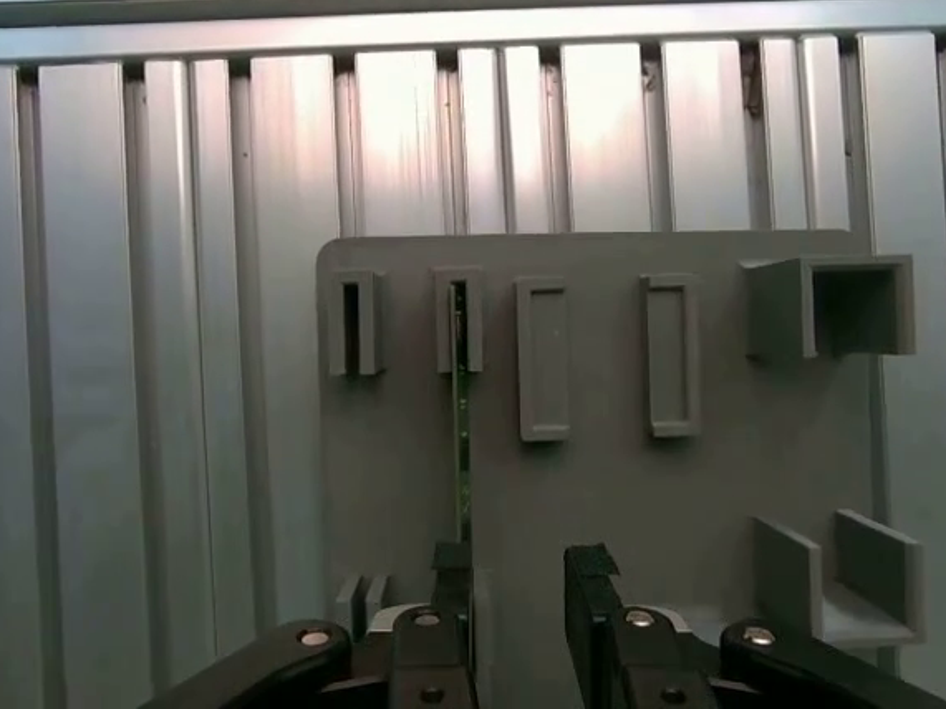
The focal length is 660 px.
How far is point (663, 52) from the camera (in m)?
0.26
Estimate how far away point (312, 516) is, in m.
0.24
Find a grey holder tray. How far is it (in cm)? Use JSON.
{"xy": [670, 401], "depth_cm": 23.6}
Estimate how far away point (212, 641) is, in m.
0.24
